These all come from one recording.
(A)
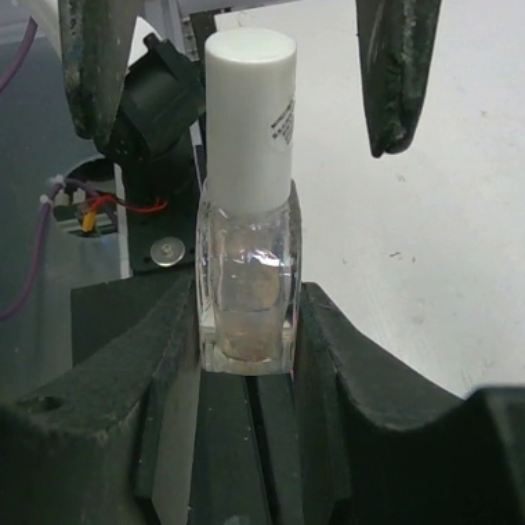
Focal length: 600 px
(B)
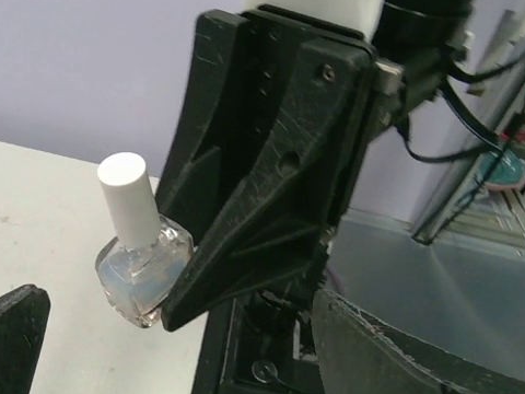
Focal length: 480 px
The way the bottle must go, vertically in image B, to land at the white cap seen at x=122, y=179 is up.
